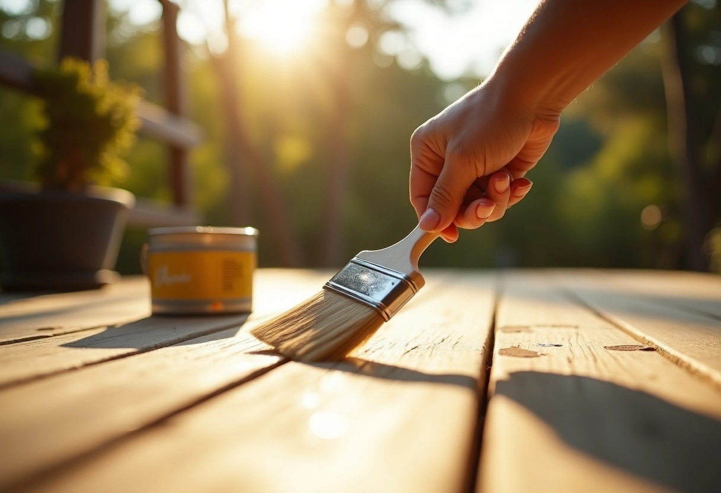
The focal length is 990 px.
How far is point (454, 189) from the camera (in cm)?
78.3
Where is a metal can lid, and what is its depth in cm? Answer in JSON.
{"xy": [201, 238], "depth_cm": 90.8}
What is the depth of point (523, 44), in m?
0.71
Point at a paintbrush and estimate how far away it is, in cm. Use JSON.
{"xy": [350, 303], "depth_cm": 73.8}
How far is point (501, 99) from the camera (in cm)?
74.4
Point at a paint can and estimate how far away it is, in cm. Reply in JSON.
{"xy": [201, 269], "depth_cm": 90.9}
